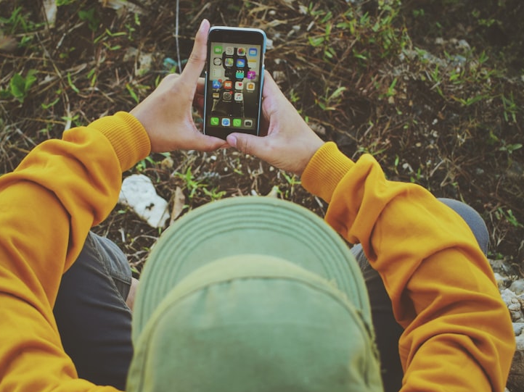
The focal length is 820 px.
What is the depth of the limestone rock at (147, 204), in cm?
126.7
